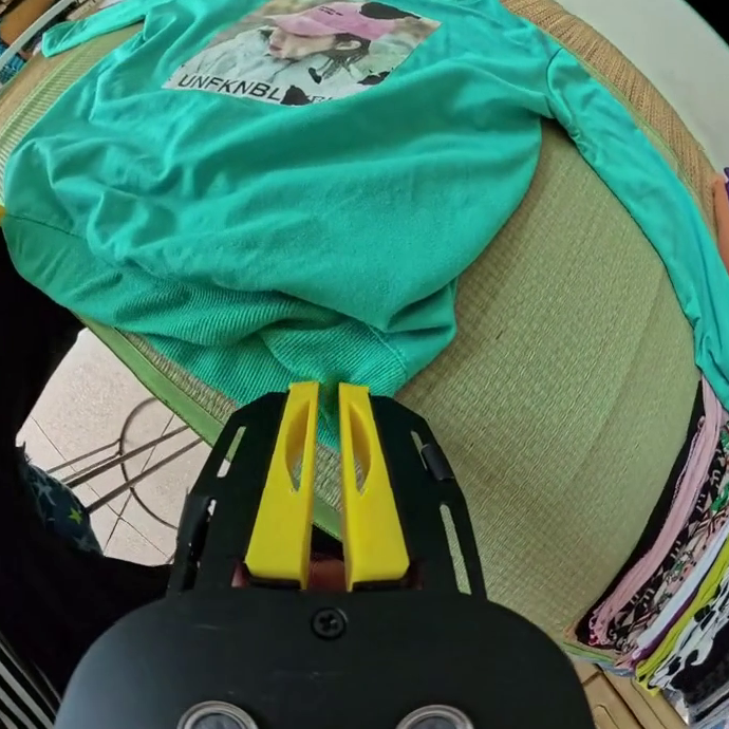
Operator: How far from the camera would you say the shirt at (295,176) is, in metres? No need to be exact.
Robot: roughly 0.21 m
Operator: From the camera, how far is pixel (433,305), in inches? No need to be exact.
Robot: roughly 9 in
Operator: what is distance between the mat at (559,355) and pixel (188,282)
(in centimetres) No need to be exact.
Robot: roughly 33 cm
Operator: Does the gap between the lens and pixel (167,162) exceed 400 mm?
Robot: no
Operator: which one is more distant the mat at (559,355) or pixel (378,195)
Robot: the mat at (559,355)
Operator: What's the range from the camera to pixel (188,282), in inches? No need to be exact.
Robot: roughly 8 in
